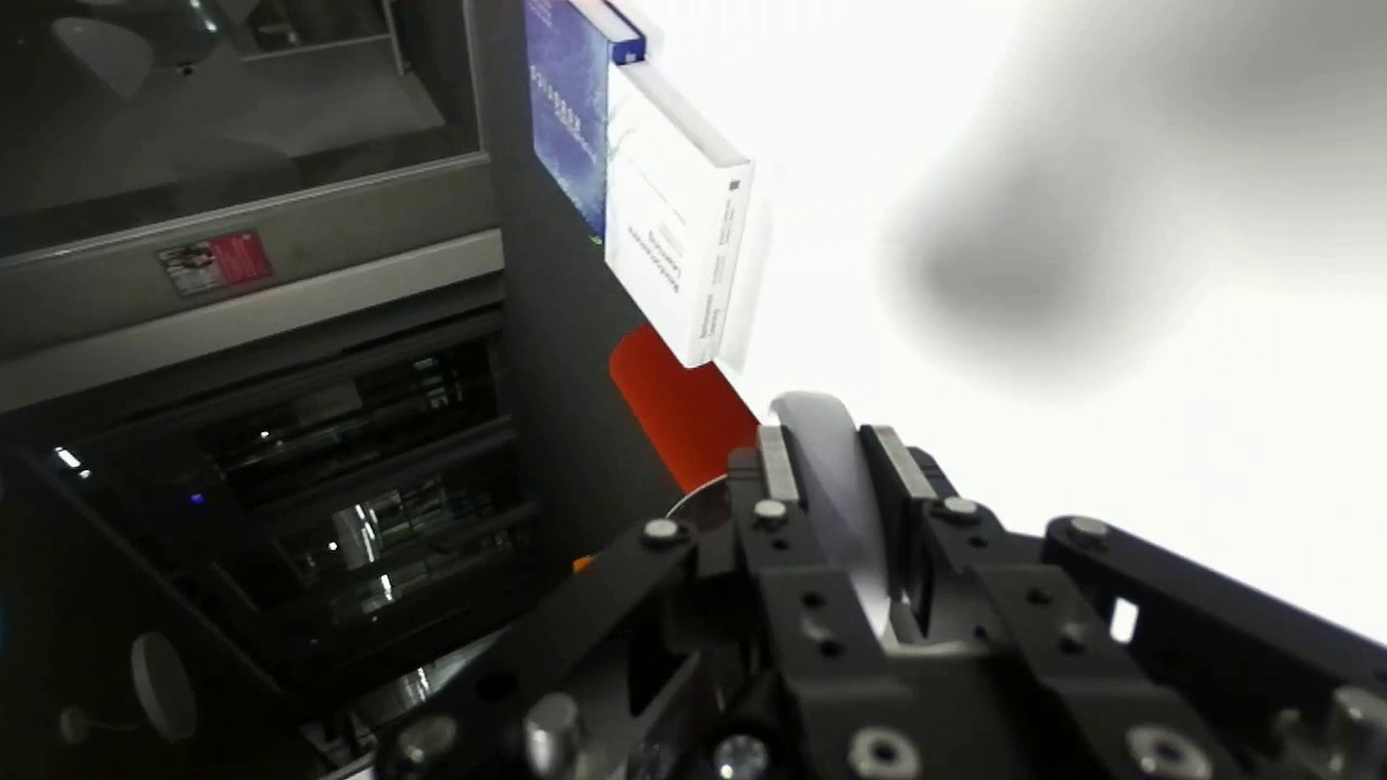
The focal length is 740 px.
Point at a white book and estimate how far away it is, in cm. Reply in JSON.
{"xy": [676, 169], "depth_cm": 63.0}
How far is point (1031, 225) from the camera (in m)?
0.393
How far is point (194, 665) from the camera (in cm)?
464.4
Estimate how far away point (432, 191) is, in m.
3.789
